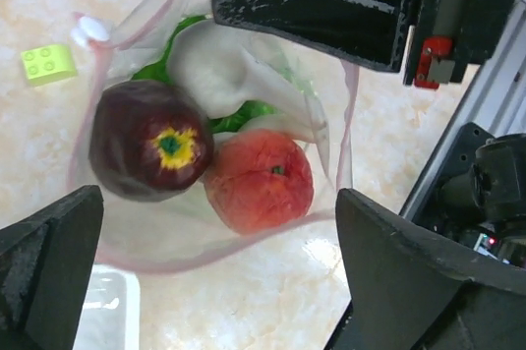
Along the approach direction, how far is the red apple at (x=259, y=174) past the fingertips? I need it in cm. 5.5 cm.
Left or right of the claw is the red apple at (x=259, y=174)? Right.
